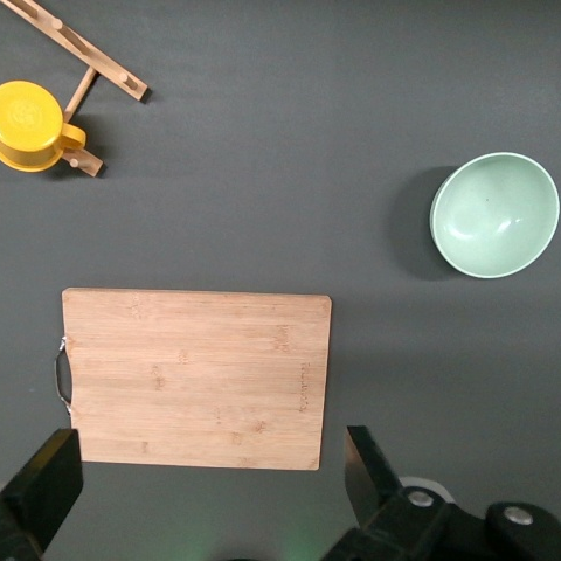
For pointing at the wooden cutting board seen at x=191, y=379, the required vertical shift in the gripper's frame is down.
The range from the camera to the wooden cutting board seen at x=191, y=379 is 22.8 inches.
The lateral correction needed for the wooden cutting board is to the left.
